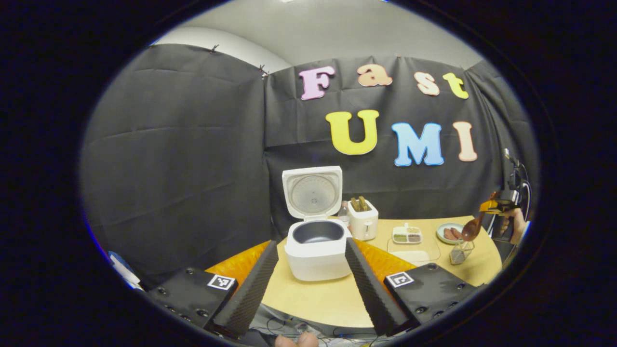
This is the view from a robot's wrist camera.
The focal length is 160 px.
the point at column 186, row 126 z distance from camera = 0.619 m
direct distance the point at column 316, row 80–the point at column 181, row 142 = 1.095 m
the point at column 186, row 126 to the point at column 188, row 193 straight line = 0.426 m
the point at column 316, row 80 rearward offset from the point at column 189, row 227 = 0.432 m
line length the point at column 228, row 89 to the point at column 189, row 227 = 1.080 m
